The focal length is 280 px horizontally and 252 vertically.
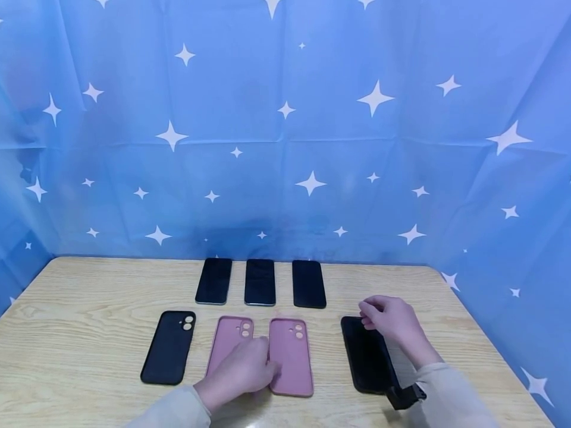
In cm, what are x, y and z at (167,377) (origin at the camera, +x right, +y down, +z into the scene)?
(-19.8, 30.7, 44.8)

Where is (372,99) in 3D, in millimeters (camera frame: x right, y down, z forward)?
(150, -226, 529)

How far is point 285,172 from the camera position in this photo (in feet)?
1.959

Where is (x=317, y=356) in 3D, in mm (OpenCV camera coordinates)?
(56, 291, 533)

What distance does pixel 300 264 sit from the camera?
2.388 ft

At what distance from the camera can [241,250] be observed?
703 mm

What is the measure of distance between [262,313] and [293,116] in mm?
440

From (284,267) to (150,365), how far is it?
371 millimetres

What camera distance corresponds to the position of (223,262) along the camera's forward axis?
70.2 cm

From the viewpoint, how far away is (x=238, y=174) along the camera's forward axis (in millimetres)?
581

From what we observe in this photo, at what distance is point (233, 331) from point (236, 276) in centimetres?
15.3

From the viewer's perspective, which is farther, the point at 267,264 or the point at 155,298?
the point at 267,264

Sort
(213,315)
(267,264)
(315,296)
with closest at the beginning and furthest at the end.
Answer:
(213,315)
(315,296)
(267,264)

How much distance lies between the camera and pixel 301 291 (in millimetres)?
650

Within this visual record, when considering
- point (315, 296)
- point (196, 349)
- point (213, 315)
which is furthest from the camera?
point (315, 296)

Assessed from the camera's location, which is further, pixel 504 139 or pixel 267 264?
pixel 267 264

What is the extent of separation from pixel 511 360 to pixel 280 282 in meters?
0.439

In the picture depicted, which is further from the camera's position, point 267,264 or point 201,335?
point 267,264

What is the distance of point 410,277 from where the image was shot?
2.399 ft

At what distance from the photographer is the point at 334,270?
0.726 m

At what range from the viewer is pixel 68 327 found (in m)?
0.501

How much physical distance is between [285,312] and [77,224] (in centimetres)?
54.0

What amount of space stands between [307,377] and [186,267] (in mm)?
376
